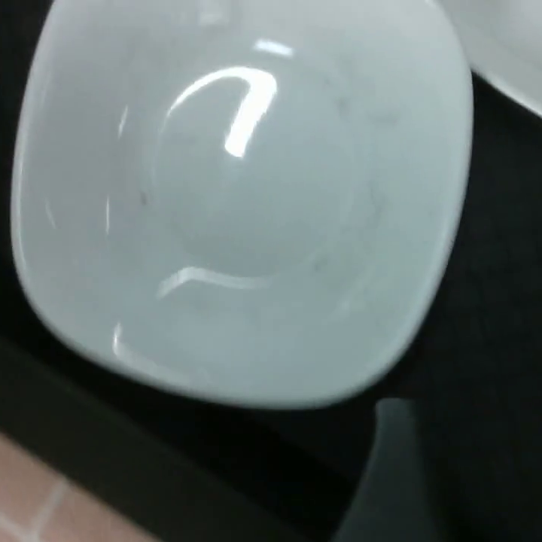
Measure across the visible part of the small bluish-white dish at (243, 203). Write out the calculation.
True size ≈ 12.6 cm
Edge pixels: (10, 204), (461, 204)
Apparent size = 461 - 10 = 451 px
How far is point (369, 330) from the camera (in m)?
0.188
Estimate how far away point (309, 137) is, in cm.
21.2
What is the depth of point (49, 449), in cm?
20.2
